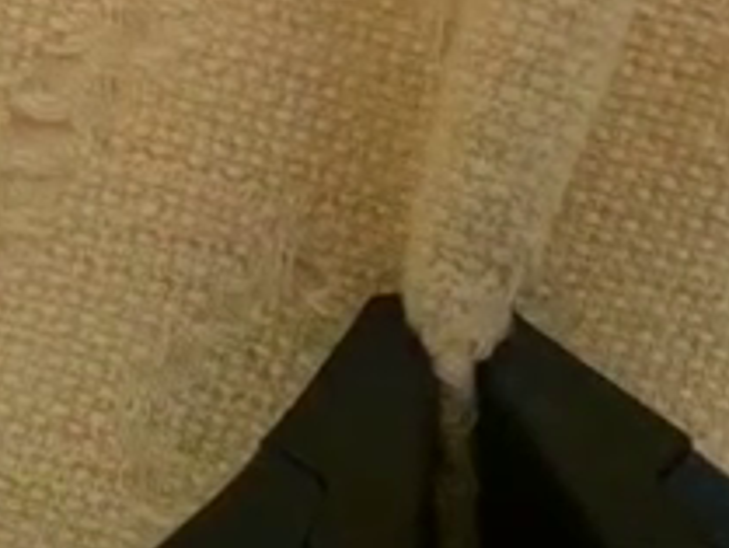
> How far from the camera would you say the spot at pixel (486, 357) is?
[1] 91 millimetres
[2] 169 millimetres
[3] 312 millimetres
[1]
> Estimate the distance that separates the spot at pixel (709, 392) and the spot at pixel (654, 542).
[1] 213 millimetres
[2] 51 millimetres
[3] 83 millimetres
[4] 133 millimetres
[2]
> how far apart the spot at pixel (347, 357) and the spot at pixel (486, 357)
11 millimetres
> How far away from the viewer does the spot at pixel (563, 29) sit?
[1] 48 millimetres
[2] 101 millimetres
[2]
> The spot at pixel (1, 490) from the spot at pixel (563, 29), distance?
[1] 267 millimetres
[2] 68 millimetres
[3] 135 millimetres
[2]
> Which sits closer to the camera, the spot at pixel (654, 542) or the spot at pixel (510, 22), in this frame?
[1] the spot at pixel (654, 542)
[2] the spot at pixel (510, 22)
[1]
